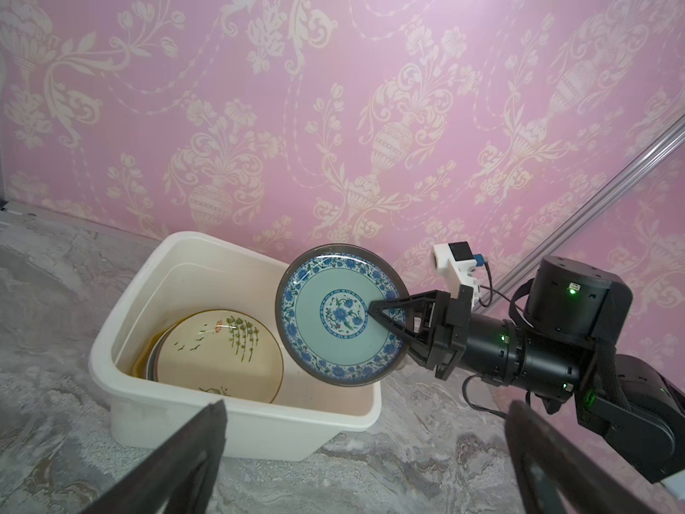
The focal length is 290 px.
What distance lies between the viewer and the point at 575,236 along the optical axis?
78.9cm

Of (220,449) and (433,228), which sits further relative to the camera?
(433,228)

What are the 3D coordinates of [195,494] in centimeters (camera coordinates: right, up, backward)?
(-4.1, -6.2, -8.6)

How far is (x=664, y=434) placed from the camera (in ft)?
0.640

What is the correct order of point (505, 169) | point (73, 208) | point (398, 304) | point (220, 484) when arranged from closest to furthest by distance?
point (398, 304) < point (220, 484) < point (73, 208) < point (505, 169)

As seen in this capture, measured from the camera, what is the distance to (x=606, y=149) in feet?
2.164

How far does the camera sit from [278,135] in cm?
55.3

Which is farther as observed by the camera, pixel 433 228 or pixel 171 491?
pixel 433 228

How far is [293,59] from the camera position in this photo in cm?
48.1

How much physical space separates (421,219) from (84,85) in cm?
66.6

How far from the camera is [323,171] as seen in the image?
0.608 meters

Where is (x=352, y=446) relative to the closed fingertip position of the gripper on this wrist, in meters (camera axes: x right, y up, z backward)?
(0.014, -0.274, -0.437)

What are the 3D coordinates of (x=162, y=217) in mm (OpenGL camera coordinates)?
(-368, 76, -627)

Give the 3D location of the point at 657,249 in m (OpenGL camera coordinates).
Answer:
(0.749, 0.016, -0.624)

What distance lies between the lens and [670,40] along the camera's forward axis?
0.519 m

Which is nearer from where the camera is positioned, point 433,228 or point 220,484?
point 220,484

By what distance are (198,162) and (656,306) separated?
1.026 meters

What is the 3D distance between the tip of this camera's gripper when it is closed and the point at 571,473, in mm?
56

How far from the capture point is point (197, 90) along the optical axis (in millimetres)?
494

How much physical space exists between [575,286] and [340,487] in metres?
0.454

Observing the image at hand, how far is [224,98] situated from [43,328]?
1.353 feet

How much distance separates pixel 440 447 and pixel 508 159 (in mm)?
627

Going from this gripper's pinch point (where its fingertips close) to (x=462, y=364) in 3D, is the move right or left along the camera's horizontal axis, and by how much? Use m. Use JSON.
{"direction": "right", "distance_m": 0.115}

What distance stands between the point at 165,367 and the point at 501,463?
748mm

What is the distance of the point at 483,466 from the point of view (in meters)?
0.638

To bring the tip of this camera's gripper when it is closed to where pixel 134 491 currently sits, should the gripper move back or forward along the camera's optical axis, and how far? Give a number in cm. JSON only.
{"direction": "back", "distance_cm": 2.9}

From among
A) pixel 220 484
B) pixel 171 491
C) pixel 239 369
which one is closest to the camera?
pixel 171 491
